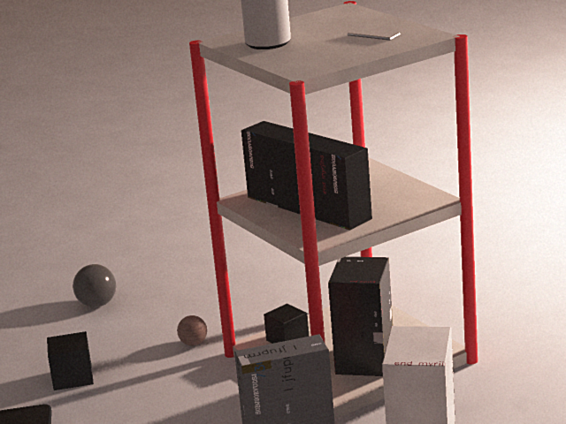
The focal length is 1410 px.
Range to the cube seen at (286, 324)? 1.78 metres
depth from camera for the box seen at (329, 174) 1.62 metres
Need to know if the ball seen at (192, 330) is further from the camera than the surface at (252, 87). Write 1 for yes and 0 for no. 0
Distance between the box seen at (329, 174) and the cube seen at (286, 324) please 0.25 metres
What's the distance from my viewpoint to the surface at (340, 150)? 1.61 metres
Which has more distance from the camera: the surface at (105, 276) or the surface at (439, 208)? The surface at (105, 276)
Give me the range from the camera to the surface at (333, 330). 1.70 metres
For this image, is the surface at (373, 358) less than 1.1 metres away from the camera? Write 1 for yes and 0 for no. 0
